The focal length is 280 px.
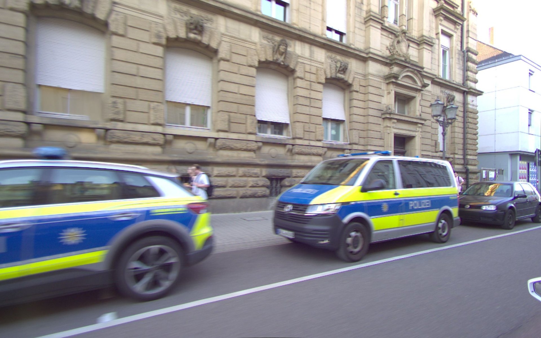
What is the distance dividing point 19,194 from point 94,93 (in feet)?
23.7

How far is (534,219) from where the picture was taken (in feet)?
32.2

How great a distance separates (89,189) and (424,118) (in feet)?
57.1

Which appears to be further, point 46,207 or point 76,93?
point 76,93

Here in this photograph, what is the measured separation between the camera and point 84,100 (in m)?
8.71

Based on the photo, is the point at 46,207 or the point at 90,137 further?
the point at 90,137

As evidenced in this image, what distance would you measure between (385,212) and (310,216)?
1.64 metres

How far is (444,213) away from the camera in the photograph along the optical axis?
267 inches

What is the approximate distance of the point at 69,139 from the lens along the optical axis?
26.8 ft

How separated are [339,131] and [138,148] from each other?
961 centimetres

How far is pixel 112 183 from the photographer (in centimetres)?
319

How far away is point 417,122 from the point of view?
52.5 ft

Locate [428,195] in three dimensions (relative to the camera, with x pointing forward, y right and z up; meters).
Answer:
(6.20, 3.49, -0.53)

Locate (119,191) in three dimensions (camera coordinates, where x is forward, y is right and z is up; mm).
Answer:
(3283, -1813, -230)

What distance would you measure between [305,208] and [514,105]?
1125 inches

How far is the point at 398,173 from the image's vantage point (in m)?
5.67

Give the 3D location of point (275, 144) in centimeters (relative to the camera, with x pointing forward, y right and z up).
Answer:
(1195, 10, 111)

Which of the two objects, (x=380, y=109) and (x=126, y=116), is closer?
(x=126, y=116)

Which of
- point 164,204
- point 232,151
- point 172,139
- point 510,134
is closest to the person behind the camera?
point 164,204

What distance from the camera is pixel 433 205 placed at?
6234mm

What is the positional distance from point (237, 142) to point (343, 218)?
6710 millimetres

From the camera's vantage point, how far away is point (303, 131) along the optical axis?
12412 millimetres

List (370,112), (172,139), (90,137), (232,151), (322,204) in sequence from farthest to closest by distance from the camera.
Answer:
(370,112) → (232,151) → (172,139) → (90,137) → (322,204)
